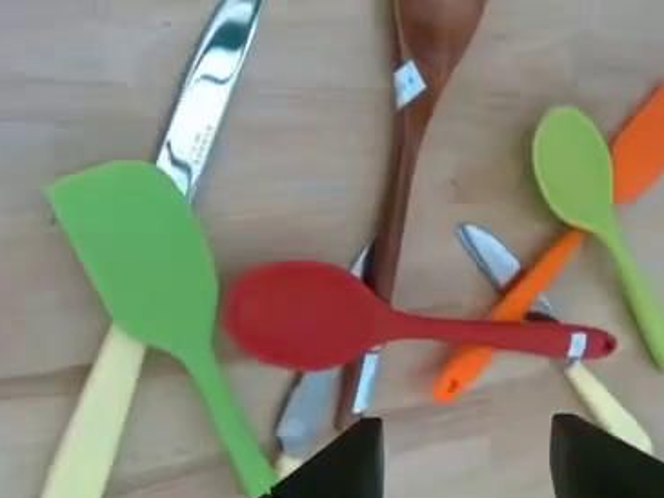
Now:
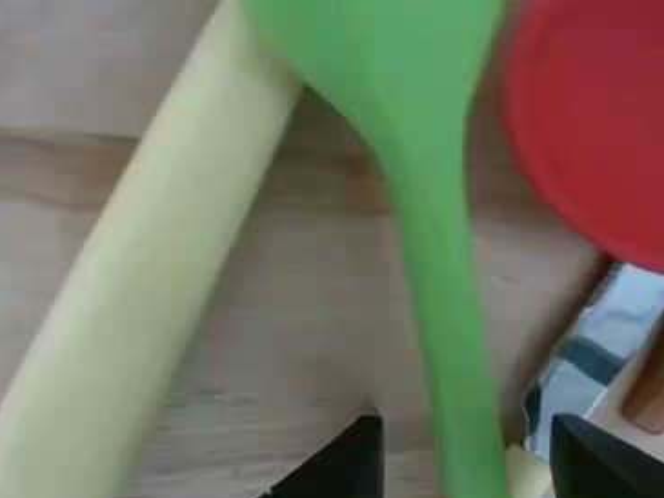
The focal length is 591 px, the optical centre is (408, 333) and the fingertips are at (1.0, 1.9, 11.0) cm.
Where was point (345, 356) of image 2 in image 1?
[184, 431]
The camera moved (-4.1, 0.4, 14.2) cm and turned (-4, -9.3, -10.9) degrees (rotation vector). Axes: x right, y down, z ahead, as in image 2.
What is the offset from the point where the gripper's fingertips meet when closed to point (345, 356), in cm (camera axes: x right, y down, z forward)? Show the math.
Match in image 1: (184, 431)
Lens distortion: small
With the camera's turn undone = (184, 431) rotated by (4, 9.3, 10.9) degrees = (279, 353)
Parallax in x = 279 - 345 = -66 px
Pixels from centre = 279 - 408 = -129 px
Depth = (focal length * move right - pixels from centre * move ahead) / parallax = (591 * (-4.1) - (-129) * 14.2) / (-66) = (-2423.1 - (-1831.8)) / (-66) = -591.3 / (-66) = 9.0 cm
Right of the camera = (x - centre x) * depth / focal length = (345 - 408) * 9.0 / 591 = -1.0 cm
Down from the camera = (y - centre y) * depth / focal length = (356 - 333) * 9.0 / 591 = 0.4 cm
From the fingertips = (right, down, depth) - fingertips = (-1.0, 0.4, 9.0) - (1.0, 1.9, 11.0) = (-2.0, -1.5, -2.0) cm
Between the fingers? no
